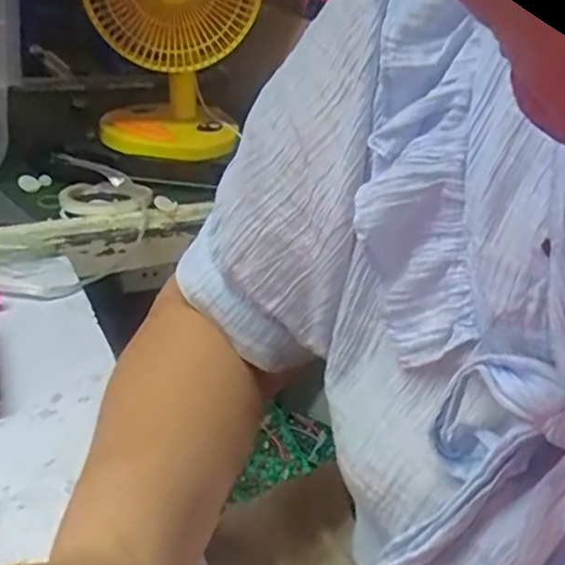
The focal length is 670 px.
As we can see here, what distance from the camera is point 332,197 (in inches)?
11.64

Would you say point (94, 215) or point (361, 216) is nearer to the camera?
point (361, 216)

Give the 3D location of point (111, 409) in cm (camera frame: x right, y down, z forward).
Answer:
(-8.0, 5.9, 31.1)

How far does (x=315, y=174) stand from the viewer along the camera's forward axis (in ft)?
1.001

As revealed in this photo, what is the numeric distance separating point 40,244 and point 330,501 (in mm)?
366

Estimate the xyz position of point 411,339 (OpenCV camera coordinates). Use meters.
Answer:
(0.053, 0.023, 0.275)

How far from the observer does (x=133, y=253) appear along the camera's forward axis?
66.7 cm

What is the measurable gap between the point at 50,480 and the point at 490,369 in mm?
294

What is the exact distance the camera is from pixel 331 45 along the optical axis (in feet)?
0.984

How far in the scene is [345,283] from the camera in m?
0.311

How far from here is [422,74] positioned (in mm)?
259

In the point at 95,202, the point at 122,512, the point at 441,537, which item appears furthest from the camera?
the point at 95,202

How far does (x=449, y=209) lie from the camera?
25.4 centimetres

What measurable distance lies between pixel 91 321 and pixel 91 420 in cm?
10.9

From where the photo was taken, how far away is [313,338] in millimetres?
346

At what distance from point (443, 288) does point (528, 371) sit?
0.052 meters

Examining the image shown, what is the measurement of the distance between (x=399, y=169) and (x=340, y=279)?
0.234 ft

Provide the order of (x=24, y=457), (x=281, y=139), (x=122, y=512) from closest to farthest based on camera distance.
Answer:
1. (x=122, y=512)
2. (x=281, y=139)
3. (x=24, y=457)

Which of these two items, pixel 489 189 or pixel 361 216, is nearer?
pixel 489 189

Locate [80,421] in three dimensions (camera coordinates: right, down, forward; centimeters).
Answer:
(-13.8, 9.5, 45.4)

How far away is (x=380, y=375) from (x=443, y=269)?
0.068m

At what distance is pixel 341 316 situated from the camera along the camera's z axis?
1.049 ft

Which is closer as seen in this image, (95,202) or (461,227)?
(461,227)
